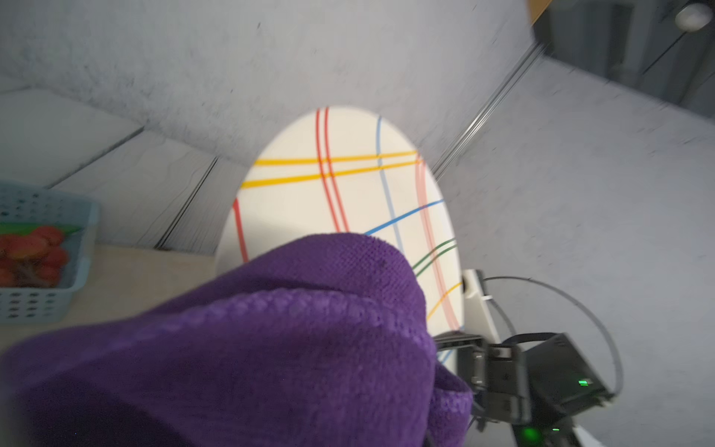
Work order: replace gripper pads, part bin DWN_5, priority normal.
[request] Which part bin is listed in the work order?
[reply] DWN_5
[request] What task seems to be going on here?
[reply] Possibly wiping a plate
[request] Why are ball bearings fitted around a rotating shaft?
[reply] They reduce friction so the shaft can turn smoothly while being supported.
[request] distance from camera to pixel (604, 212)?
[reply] The estimated depth of pixel (604, 212) from the camera is 607 mm.
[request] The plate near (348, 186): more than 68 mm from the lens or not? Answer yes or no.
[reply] yes
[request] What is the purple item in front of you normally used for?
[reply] It looks like a cloth or towel, normally used for wiping or drying things.
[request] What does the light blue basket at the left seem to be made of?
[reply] It seems to be made of plastic.
